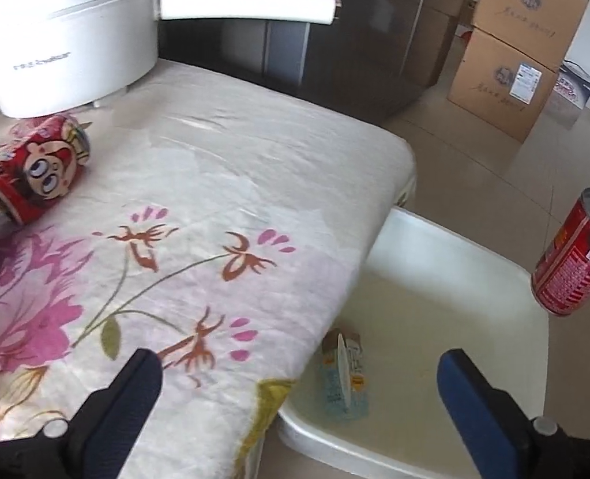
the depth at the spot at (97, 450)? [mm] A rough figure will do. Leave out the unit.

62

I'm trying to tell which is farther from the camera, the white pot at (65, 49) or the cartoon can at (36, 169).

white pot

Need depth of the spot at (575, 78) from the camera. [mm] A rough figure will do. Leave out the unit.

1459

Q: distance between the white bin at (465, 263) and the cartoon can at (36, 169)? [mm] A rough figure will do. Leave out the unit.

384

